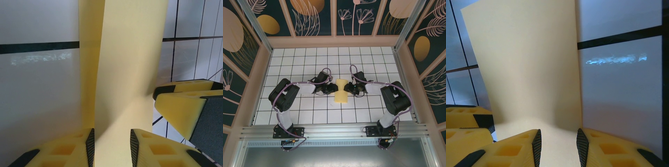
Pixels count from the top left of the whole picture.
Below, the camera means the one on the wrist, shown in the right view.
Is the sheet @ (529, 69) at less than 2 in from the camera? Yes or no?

no

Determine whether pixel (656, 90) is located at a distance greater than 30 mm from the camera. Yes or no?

yes

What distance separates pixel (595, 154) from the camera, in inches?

2.4 in

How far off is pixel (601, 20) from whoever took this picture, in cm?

6.8 cm

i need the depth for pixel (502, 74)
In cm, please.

12.6 cm

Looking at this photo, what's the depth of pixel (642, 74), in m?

0.064 m

